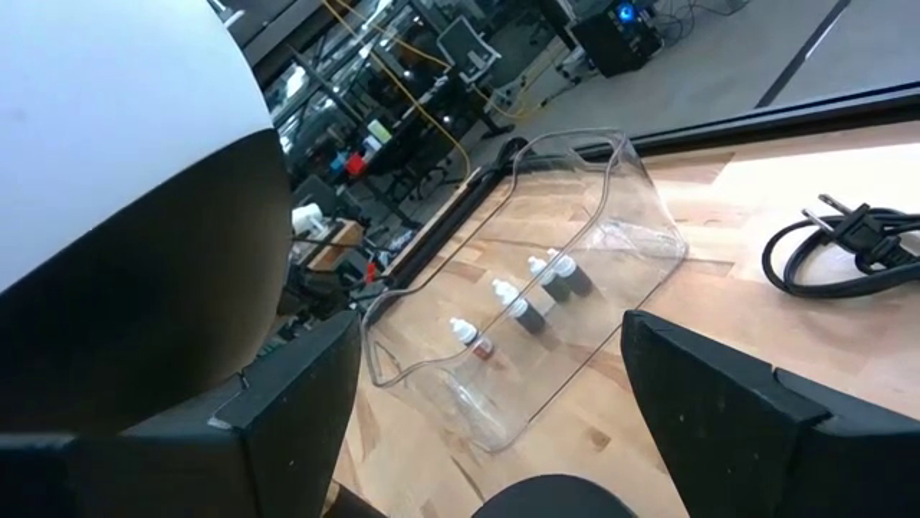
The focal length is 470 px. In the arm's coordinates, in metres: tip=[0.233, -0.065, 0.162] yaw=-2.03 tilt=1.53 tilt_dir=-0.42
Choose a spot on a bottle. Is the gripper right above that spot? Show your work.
Bottle: pixel (554, 285)
Going straight down, the gripper lands: below the image
Offset right in the image: about -0.037 m
Offset up in the image: about 0.274 m
Image right, in the arm's axes = (cos(yaw), sin(yaw)) = (cos(-2.03), sin(-2.03)) = (-0.443, -0.896)
Image up, in the arm's axes = (-sin(yaw), cos(yaw)) = (0.896, -0.443)
Move = offset right * image right + offset up * image up = -0.037 * (-0.443, -0.896) + 0.274 * (0.896, -0.443) = (0.262, -0.088) m
New position = tip + move = (0.233, -0.065) + (0.262, -0.088) = (0.495, -0.153) m
Distance to move = sqrt(0.262^2 + (-0.088)^2) = 0.276 m
Lined up (within 0.02 m)? 0.276 >= 0.02, so no
